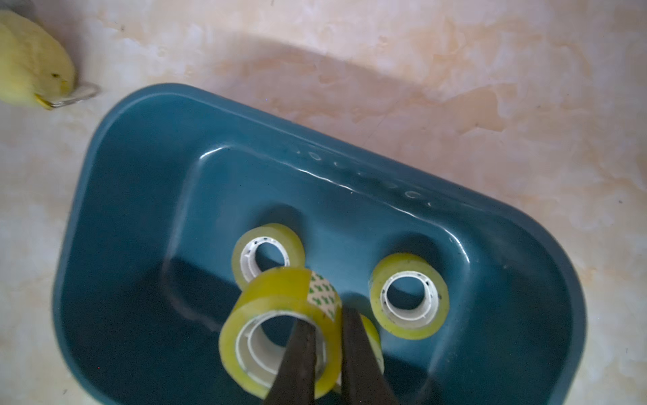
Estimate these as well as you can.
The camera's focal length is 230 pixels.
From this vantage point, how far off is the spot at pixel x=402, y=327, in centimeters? Around 14.7 cm
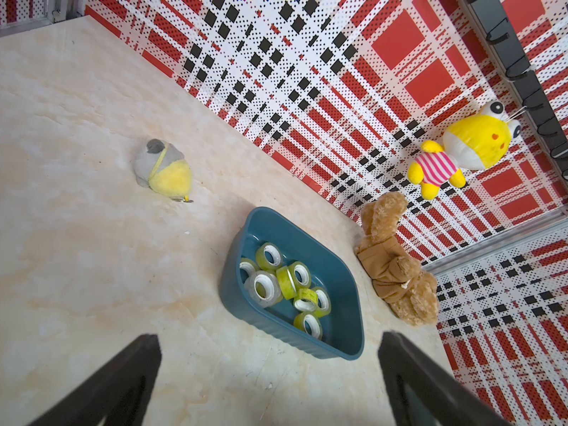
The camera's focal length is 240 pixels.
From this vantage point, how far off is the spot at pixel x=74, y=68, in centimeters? Around 34.7 cm
